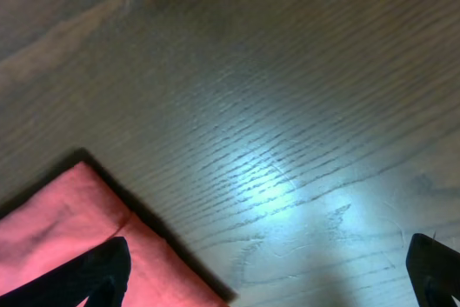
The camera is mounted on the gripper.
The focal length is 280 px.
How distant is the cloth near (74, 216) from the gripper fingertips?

19.1 cm.

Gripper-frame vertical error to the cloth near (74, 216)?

6.1 cm down.

